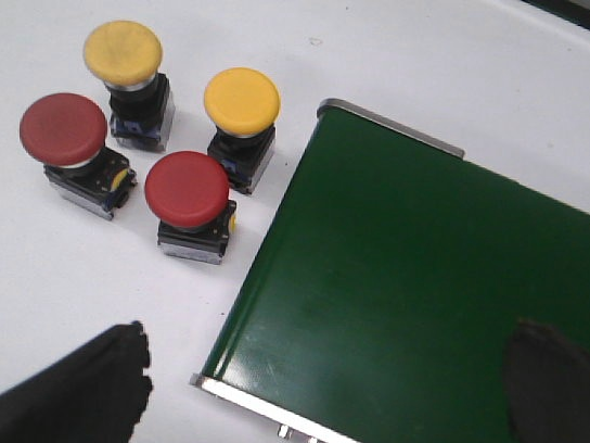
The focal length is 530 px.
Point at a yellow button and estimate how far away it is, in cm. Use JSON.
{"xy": [240, 98], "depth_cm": 27.0}
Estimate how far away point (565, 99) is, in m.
0.397
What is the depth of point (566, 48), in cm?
41.5
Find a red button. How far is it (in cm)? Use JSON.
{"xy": [62, 125], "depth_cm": 25.0}
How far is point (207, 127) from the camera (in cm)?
34.5
